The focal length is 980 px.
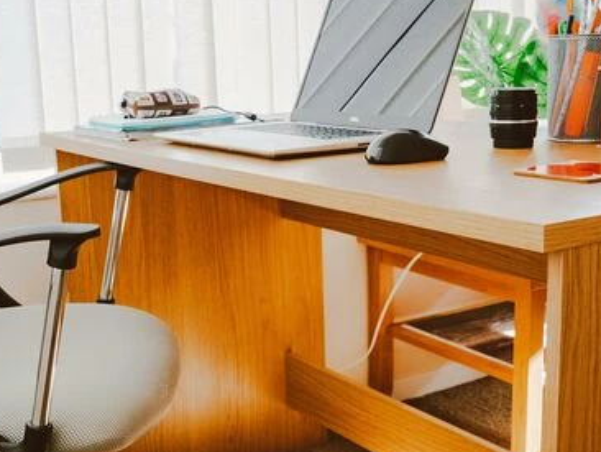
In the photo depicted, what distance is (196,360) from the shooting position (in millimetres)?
2136

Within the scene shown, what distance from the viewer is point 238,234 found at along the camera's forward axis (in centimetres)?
217

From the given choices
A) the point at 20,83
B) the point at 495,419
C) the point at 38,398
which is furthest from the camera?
the point at 495,419

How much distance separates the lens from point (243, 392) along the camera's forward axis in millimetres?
2222

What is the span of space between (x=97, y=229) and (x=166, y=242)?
3.17 feet

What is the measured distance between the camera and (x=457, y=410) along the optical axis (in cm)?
259

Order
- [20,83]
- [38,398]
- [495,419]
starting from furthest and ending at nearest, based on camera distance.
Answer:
[495,419] → [20,83] → [38,398]

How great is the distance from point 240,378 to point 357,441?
14.3 inches

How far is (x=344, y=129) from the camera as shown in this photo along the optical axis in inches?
66.6

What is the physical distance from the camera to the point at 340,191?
3.67 feet

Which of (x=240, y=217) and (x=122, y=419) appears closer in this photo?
(x=122, y=419)

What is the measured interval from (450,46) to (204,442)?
1.10m

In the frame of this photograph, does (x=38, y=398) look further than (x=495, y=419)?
No

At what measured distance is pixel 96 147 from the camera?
1.69 meters

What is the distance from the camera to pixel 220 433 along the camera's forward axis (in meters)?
2.21

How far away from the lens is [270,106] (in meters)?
2.34

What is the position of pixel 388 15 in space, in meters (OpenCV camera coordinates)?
(0.15, -0.36, 1.70)

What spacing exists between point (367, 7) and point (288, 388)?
917mm

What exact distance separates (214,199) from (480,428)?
3.00ft

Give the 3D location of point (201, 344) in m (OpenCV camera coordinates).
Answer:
(-0.22, 0.26, 2.14)

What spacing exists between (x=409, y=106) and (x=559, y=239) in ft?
2.36

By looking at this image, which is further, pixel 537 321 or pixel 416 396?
pixel 416 396

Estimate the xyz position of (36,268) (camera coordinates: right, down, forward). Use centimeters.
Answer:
(-55, 9, 204)
